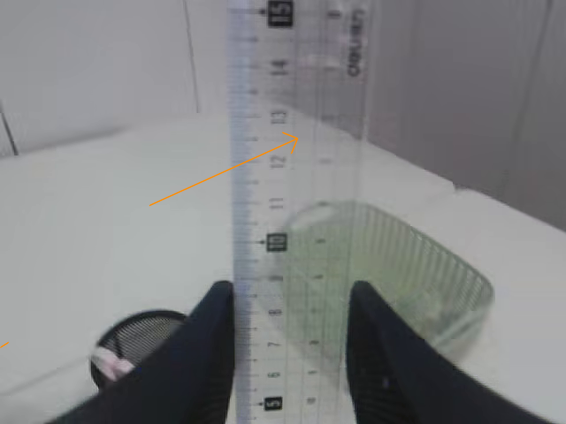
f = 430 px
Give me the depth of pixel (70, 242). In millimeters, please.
Relative to the camera, pixel (70, 242) sits at a depth of 615 mm.

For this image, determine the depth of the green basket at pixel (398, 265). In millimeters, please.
The range from the camera to the green basket at pixel (398, 265) is 519 mm.

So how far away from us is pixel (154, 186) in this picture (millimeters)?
The camera is separated from pixel (154, 186) by 753 mm.

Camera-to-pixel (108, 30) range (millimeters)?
Seen from the camera, pixel (108, 30) lies at a depth of 865 mm.

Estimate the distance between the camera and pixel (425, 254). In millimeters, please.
The distance from the camera to pixel (425, 254) is 500 mm.

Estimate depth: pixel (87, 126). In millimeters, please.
Pixel (87, 126) lies at roughly 924 mm from the camera.

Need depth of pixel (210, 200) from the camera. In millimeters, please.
The camera's distance to pixel (210, 200) comes out to 716 mm.

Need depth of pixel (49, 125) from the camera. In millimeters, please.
Pixel (49, 125) sits 884 mm from the camera.

